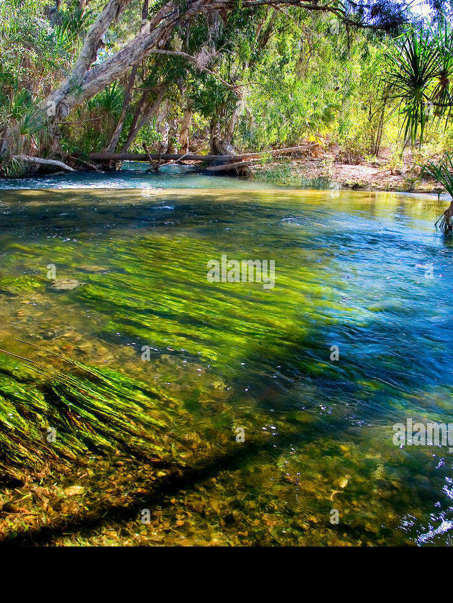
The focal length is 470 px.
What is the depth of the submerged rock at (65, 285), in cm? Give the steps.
Endpoints: (51, 285), (79, 285)
True size ≈ 30.2 cm
Apparent size = 79 - 51 = 28 px
Distance = focal length * true size / apparent size = 470 * 30.2 / 28 = 506.9 cm
